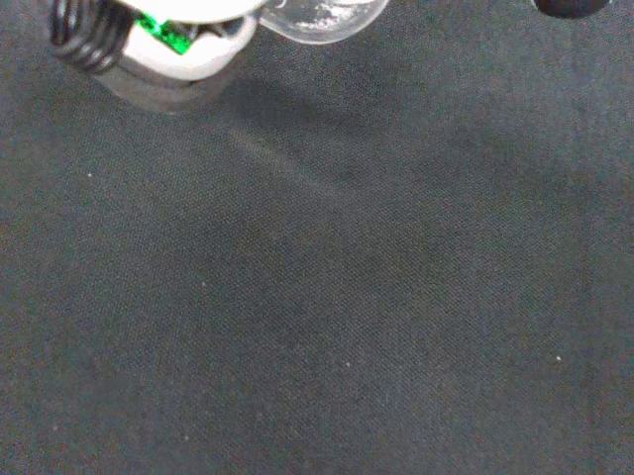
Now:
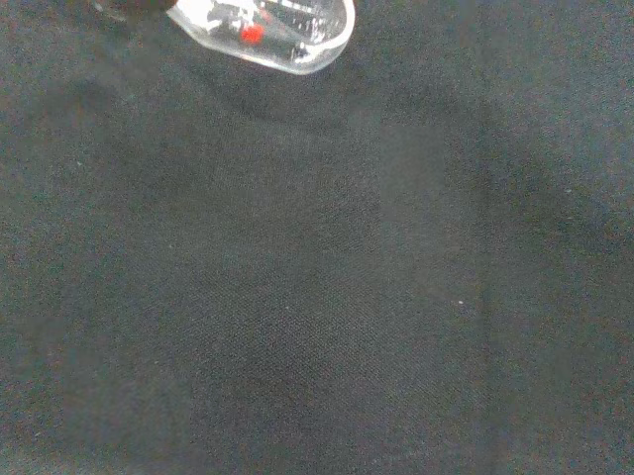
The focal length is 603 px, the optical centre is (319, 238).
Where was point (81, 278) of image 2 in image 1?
[91, 323]
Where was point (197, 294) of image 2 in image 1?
[235, 344]
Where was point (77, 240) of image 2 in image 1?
[85, 273]
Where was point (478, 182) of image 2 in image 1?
[576, 202]
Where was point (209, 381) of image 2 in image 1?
[250, 458]
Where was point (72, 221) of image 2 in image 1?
[79, 247]
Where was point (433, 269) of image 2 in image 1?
[522, 314]
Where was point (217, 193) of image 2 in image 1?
[258, 213]
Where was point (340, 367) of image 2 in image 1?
[410, 440]
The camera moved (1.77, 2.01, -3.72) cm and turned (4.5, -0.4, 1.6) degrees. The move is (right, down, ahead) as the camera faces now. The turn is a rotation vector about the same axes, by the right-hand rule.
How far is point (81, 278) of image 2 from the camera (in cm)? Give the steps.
In image 1: (91, 323)
Lens distortion: small
With the camera's turn undone = (91, 323) rotated by (-4.5, 0.4, -1.6) degrees = (96, 378)
Disparity in y = 378 - 278 = 100 px
Pixels from centre = 378 - 238 = 140 px
Depth = (focal length × move down - pixels from centre × move ahead) / disparity = (603 × 2.01 - 140 × (-3.72)) / 100 = (1212.03 - (-520.8)) / 100 = 1732.83 / 100 = 17.3 cm
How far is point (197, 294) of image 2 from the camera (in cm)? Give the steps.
In image 1: (235, 344)
Lens distortion: small
With the camera's turn undone = (235, 344) rotated by (-4.5, 0.4, -1.6) degrees = (242, 396)
Disparity in y = 396 - 294 = 102 px
Pixels from centre = 396 - 238 = 158 px
Depth = (focal length × move down - pixels from centre × move ahead) / disparity = (603 × 2.01 - 158 × (-3.72)) / 102 = (1212.03 - (-587.76)) / 102 = 1799.79 / 102 = 17.6 cm
